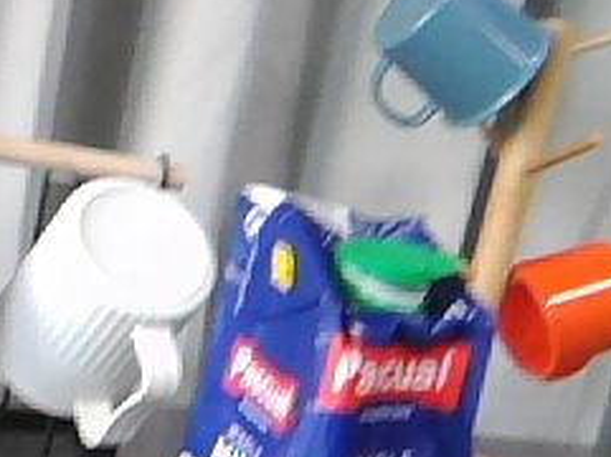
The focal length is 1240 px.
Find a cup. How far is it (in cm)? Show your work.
Position in the image: (470, 49)
Edge pixels: (387, 8), (506, 103)
Apparent size = √((506 − 387)² + (103 − 8)²) = 152 px
Physical size ≈ 8.2 cm
Distance from the camera = focal length × physical size / apparent size = 1240 × 8.2 / 152 = 66.9 cm
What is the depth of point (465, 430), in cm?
36.5
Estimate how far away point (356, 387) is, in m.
0.341
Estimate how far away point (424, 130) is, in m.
0.810
